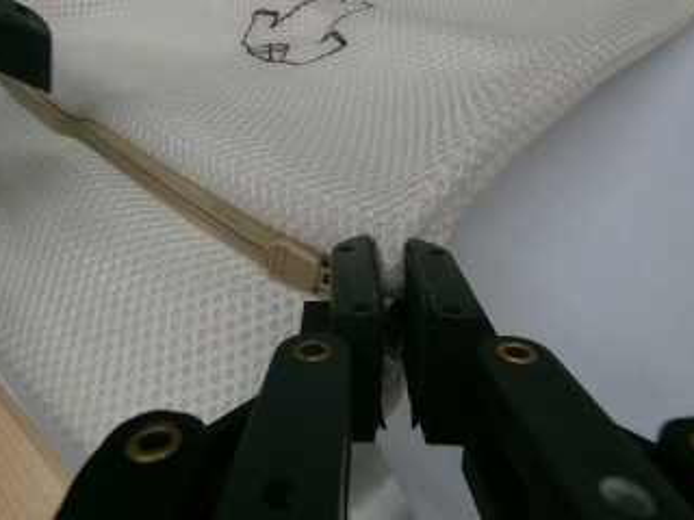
pixel (x=538, y=237) z distance from camera (centimetres) = 16.3
pixel (x=280, y=354) camera range (centimetres) = 7.0
pixel (x=5, y=336)/pixel (x=538, y=382) farther from lens = pixel (x=5, y=336)
pixel (x=649, y=278) → pixel (x=280, y=354) length (centimetres) = 13.7
pixel (x=3, y=55) to pixel (x=5, y=336) dist (centimetres) = 8.6
pixel (x=35, y=48)–pixel (x=538, y=237) distance (centimetres) = 17.3
